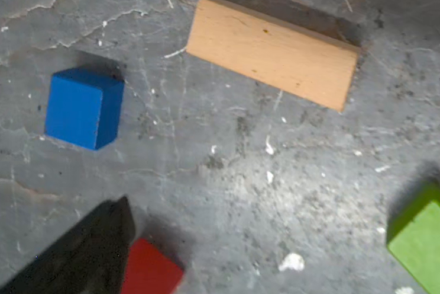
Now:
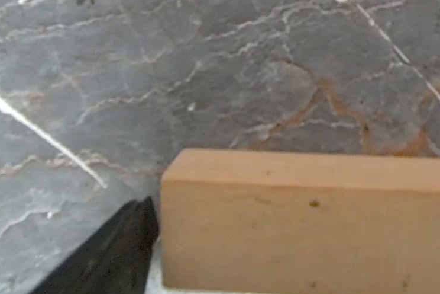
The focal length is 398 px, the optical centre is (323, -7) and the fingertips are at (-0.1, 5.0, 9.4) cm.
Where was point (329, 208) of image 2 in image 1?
[271, 35]
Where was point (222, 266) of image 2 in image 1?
[215, 48]
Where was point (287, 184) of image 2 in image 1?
[255, 18]
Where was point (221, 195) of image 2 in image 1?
[227, 14]
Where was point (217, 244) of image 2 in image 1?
[215, 36]
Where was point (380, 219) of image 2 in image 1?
[297, 47]
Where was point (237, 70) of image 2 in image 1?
out of view
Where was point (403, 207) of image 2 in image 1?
[309, 44]
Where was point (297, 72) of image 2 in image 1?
out of view
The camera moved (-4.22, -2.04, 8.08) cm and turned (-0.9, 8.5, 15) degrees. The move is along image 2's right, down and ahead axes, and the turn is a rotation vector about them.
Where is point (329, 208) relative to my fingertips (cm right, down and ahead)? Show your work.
Match in image 1: (271, 35)
Lens distortion: small
Corrected for the turn = (271, 35) rotated by (0.9, -8.5, -15) degrees = (223, 50)
Shift in y = 50 − 208 = -158 px
Pixels from centre = 50 − (-7) = 57 px
Depth = (focal length × move down − pixels from centre × move ahead) ÷ shift = (398 × (-2.04) − 57 × 8.08) ÷ (-158) = (-811.92 − 460.56) ÷ (-158) = -1272.48 ÷ (-158) = 8.1 cm
Right of the camera ≈ 0.1 cm
Down from the camera ≈ 4.1 cm
From the fingertips = (right, down, depth) − fingertips = (0.1, 4.1, 8.1) − (-0.1, 5.0, 9.4) = (0.2, -0.9, -1.3) cm
Between the fingers? maybe
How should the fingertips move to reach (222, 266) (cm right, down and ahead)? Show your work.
Match in image 1: (215, 48)
Lens distortion: small
Corrected for the turn = (215, 48) rotated by (0.9, -8.5, -15) degrees = (168, 80)
Shift in y = 80 − 266 = -186 px
Pixels from centre = 80 − (-7) = 87 px
Depth = (focal length × move down − pixels from centre × move ahead) ÷ shift = (398 × (-2.04) − 87 × 8.08) ÷ (-186) = (-811.92 − 702.96) ÷ (-186) = -1514.88 ÷ (-186) = 8.1 cm
Right of the camera ≈ -2.0 cm
Down from the camera ≈ 5.2 cm
From the fingertips = (right, down, depth) − fingertips = (-2.0, 5.2, 8.1) − (-0.1, 5.0, 9.4) = (-1.9, 0.2, -1.3) cm
Between the fingers? yes
